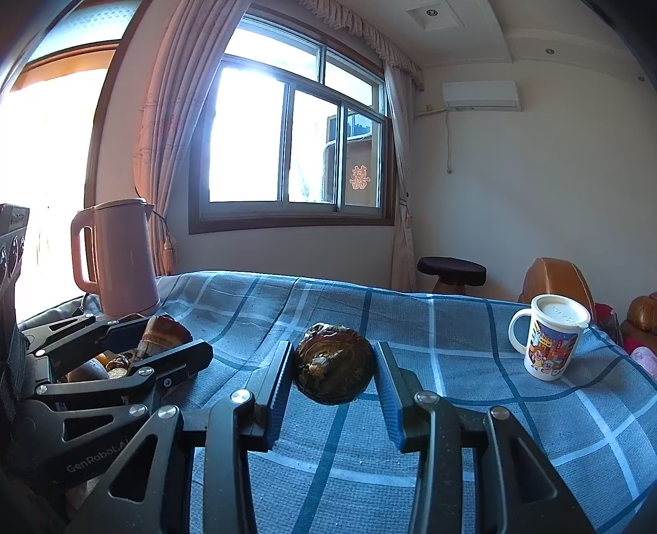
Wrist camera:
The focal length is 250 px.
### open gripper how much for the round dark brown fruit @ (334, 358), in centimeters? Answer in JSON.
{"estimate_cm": 3.7}

